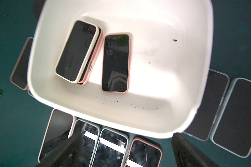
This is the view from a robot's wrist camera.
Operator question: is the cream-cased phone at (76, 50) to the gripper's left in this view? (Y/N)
Y.

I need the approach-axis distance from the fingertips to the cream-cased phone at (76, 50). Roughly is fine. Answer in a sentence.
Ignoring sideways offset, the cream-cased phone at (76, 50) is ahead of the fingertips along the approach axis by 20 cm.

